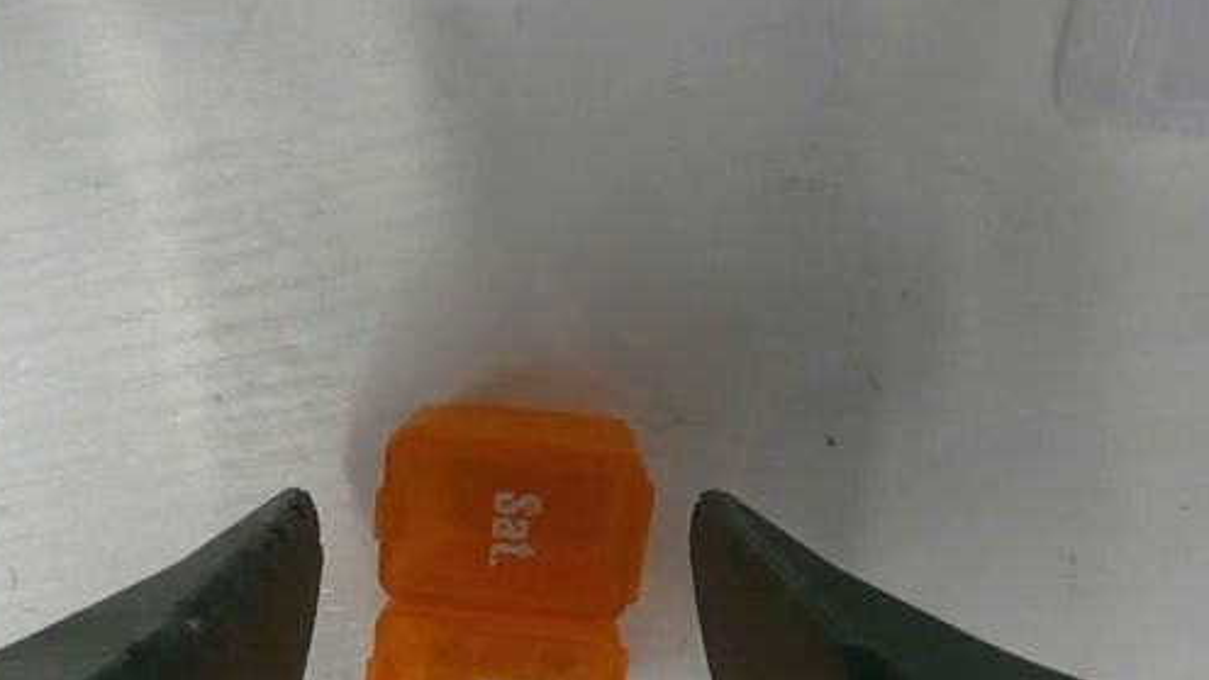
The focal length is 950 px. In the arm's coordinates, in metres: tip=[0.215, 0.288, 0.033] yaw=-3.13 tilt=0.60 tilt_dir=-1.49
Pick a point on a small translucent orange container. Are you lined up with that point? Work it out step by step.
Small translucent orange container: pixel (515, 513)
Spot straight below the gripper: (506, 509)
Error right in the picture ≈ 0.002 m
Error up in the picture ≈ 0.002 m
Picture right, in the arm's axes = (cos(yaw), sin(yaw)) = (cos(-3.13), sin(-3.13)) = (-1.000, -0.012)
Picture up, in the arm's axes = (-sin(yaw), cos(yaw)) = (0.012, -1.000)
Move = error right * picture right + error up * picture up = 0.002 * (-1.000, -0.012) + 0.002 * (0.012, -1.000) = (-0.002, -0.002) m
New position = tip + move = (0.215, 0.288) + (-0.002, -0.002) = (0.213, 0.286) m
Distance to move = sqrt((-0.002)^2 + (-0.002)^2) = 0.003 m
Lined up (within 0.02 m)? 0.003 < 0.02, so yes
